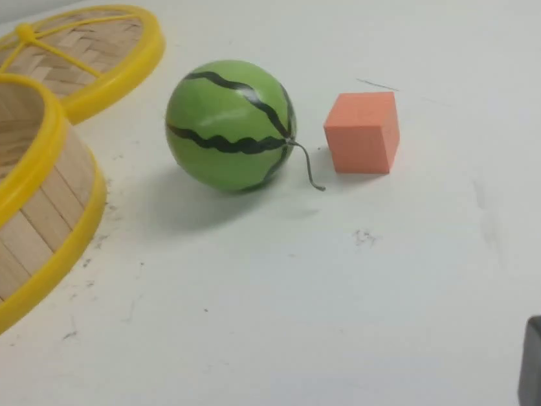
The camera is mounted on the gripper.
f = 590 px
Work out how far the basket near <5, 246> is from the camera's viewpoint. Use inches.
~13.4 inches
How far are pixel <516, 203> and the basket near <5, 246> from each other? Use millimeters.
~282 millimeters
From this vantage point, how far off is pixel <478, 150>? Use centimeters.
~35.5 centimeters
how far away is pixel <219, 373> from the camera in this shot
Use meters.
~0.290 meters
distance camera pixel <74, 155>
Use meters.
~0.394 meters
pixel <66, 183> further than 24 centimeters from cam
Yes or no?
yes
